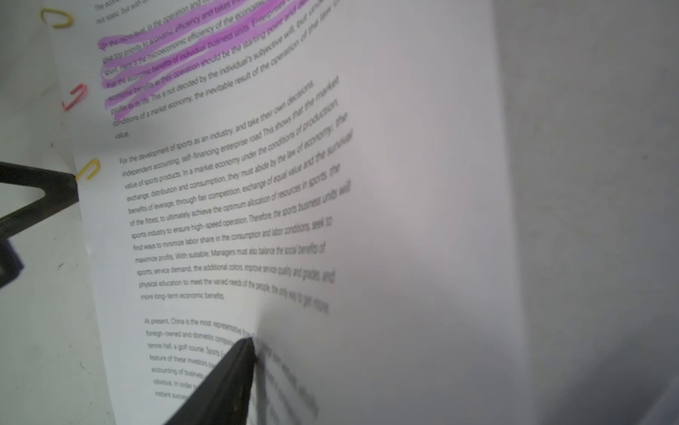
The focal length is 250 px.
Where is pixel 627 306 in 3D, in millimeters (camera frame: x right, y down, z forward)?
(87, 26, 82)

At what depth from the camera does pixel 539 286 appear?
8.8 cm

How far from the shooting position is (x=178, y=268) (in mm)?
127

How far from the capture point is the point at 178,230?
0.411 feet

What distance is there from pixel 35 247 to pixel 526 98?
0.28 m

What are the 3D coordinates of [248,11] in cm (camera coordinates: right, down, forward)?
(-3.9, -8.0, 10.6)

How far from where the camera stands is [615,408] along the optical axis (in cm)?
8.5

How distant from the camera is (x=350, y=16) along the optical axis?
9.2cm

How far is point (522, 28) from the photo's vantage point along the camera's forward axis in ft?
0.27

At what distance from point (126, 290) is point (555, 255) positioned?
201 mm

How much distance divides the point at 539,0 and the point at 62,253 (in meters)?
0.26

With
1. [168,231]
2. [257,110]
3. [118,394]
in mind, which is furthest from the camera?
[118,394]

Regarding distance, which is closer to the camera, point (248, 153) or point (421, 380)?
point (421, 380)

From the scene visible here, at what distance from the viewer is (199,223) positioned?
121mm

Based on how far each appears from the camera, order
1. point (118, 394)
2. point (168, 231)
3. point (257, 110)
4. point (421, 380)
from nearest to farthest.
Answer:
point (421, 380)
point (257, 110)
point (168, 231)
point (118, 394)

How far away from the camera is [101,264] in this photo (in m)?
0.14

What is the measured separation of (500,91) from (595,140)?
30 mm

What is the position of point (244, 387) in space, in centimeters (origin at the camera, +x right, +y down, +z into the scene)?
(-3.1, 5.3, 8.2)

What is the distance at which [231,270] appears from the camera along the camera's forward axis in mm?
118

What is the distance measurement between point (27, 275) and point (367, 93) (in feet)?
0.83

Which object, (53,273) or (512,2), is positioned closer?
(512,2)

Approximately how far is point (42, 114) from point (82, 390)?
0.17 metres
